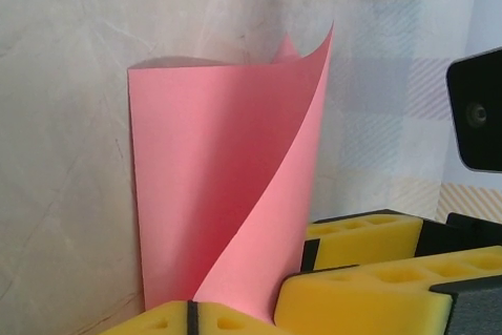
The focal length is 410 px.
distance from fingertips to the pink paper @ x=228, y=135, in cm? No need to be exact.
5
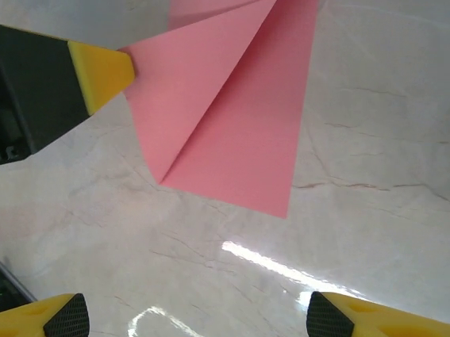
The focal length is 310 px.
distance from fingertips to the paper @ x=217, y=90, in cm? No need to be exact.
13
